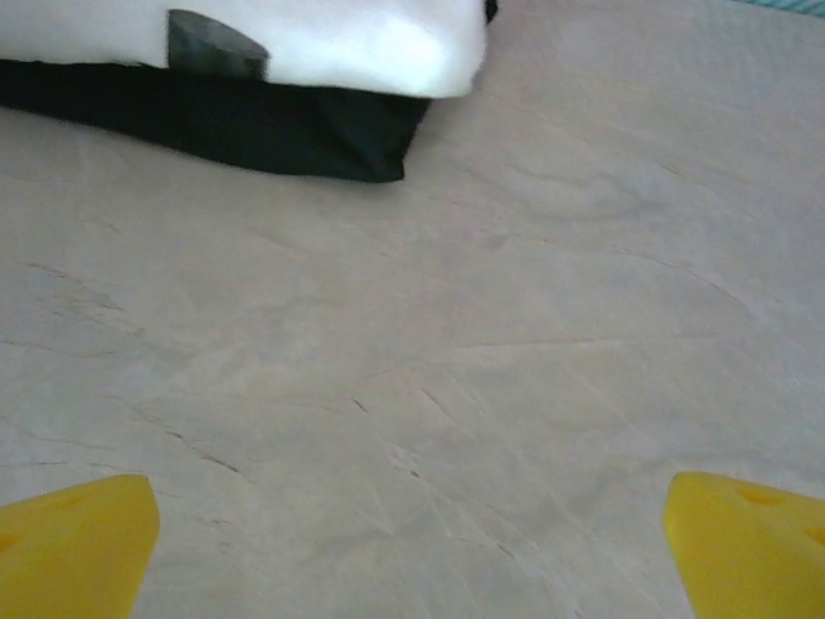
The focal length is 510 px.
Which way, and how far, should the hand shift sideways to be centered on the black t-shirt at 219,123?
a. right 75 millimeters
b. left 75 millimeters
b
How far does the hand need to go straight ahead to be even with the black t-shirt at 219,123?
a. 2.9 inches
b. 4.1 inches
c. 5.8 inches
c
